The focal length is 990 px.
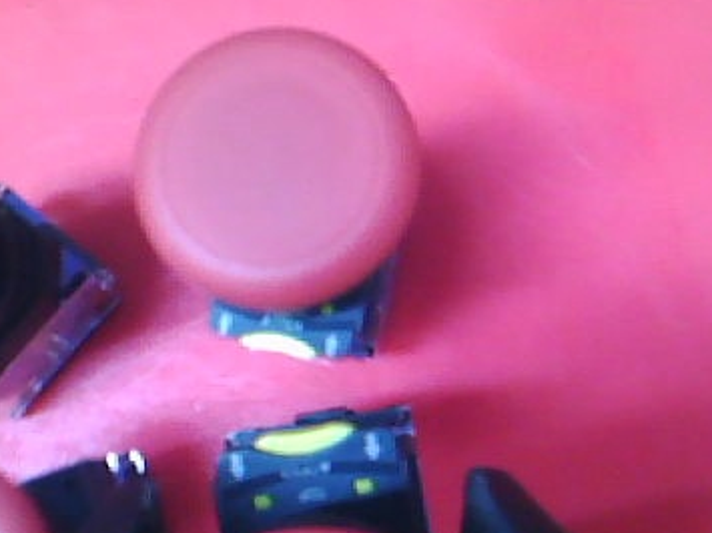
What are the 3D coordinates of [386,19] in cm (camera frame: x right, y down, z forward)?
(0.6, -5.3, 21.5)

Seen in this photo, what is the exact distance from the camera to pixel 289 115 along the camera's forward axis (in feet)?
0.431

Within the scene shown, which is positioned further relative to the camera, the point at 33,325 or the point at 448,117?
the point at 448,117

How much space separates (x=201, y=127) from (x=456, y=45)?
0.316ft

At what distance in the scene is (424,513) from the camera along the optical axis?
110mm

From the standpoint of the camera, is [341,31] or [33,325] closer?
[33,325]

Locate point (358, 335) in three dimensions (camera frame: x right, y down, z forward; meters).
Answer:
(0.000, 0.011, 0.164)

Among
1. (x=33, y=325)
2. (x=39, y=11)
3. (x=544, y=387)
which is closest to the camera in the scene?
(x=33, y=325)

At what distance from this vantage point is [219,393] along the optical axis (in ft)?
0.655

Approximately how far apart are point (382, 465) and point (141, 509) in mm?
26

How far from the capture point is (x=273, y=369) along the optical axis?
200mm

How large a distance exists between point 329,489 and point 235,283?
0.034m

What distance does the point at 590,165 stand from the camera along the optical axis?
0.679ft

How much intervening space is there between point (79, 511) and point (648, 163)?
13.1 centimetres

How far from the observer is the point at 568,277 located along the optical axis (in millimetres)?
202

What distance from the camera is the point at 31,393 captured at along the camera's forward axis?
195 mm

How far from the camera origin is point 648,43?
0.212 m

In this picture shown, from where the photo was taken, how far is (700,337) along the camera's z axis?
0.652 ft

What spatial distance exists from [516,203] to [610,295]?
2.6 cm

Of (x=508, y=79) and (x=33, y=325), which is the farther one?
(x=508, y=79)

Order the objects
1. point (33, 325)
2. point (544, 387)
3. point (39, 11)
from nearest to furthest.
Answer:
point (33, 325) → point (544, 387) → point (39, 11)

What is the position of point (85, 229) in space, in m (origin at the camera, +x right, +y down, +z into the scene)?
(-0.057, -0.008, 0.207)

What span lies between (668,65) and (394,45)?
0.187ft
